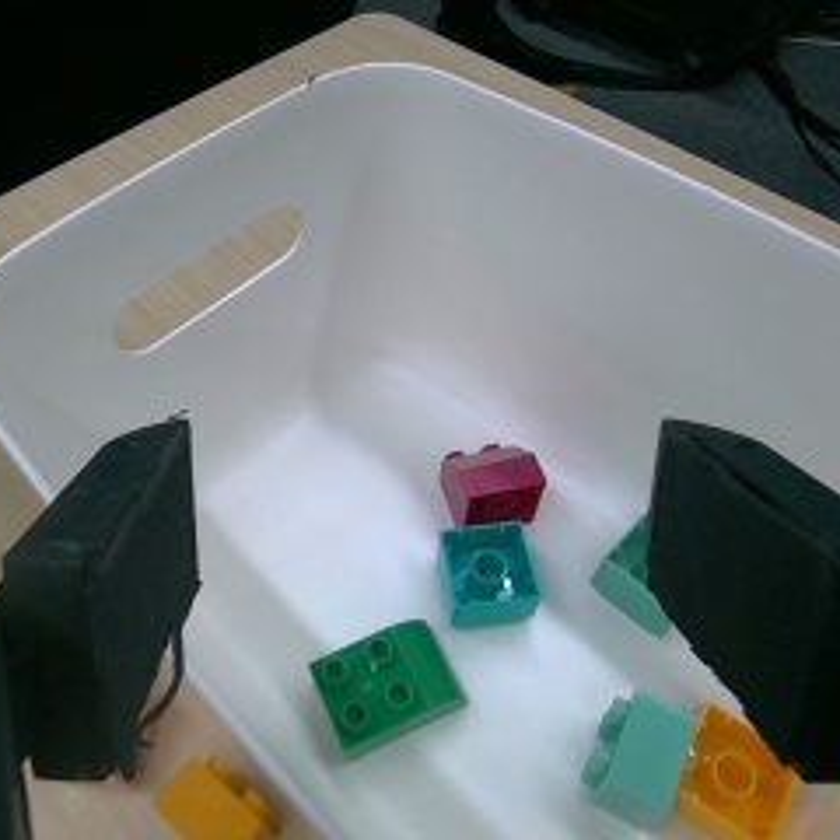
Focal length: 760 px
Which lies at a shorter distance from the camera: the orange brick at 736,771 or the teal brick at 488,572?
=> orange brick
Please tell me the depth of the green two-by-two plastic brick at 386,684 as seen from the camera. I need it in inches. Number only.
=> 10.2
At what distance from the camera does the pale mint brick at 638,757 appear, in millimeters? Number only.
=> 227
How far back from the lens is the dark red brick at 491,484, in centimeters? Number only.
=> 28.6
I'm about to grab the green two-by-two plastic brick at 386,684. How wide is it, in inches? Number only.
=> 1.7
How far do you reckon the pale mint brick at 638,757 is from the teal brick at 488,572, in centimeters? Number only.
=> 8.2
